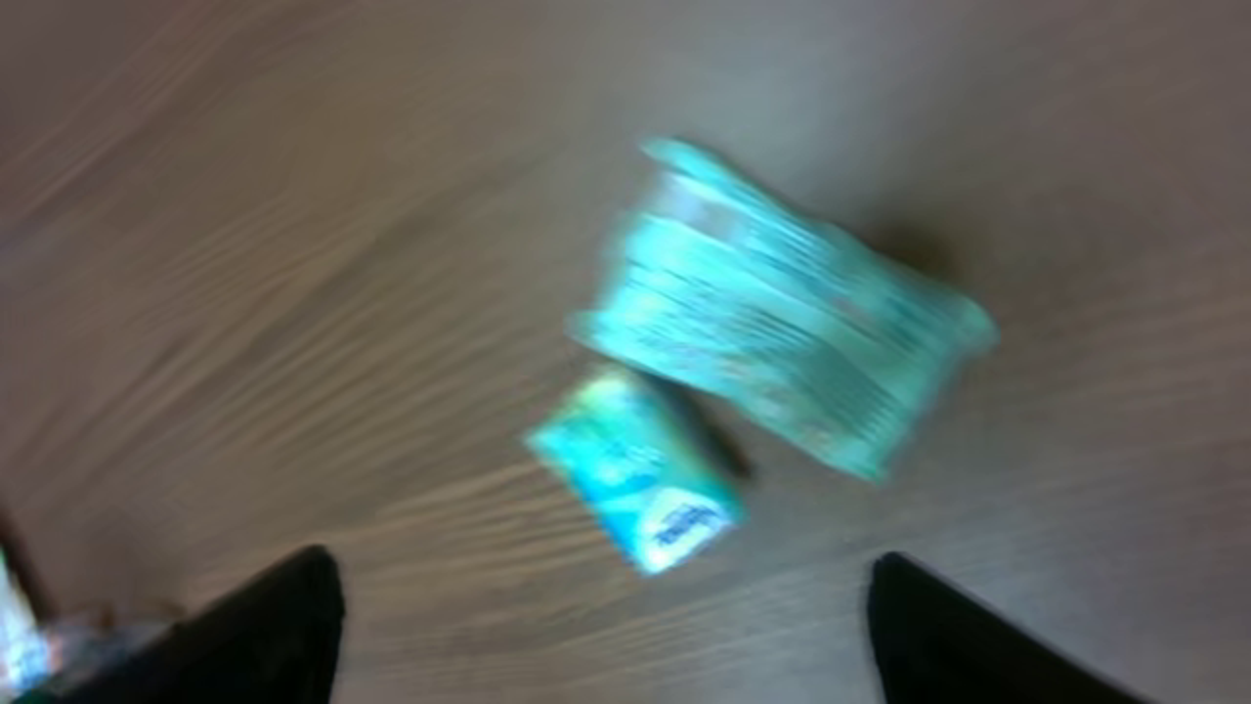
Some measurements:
1. is the box thinner than 100 millimeters across
Yes or no?
Yes
2. What distance separates the packet from the camera (mm)?
Roughly 206 millimeters from the viewpoint.
3. Between the box seen at (636, 470) and the packet seen at (792, 304), how far is it (mm)?
Just about 82 millimeters.
4. What distance is the box from the camera at (mm)?
Close to 232 millimeters.
